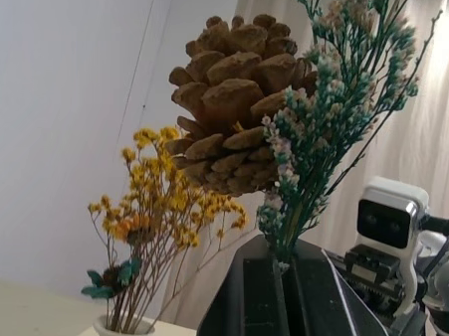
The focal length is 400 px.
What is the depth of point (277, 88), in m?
0.10
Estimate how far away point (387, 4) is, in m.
0.08
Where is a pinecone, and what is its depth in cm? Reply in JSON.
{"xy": [240, 71], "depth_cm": 10.5}
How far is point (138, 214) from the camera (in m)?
0.30
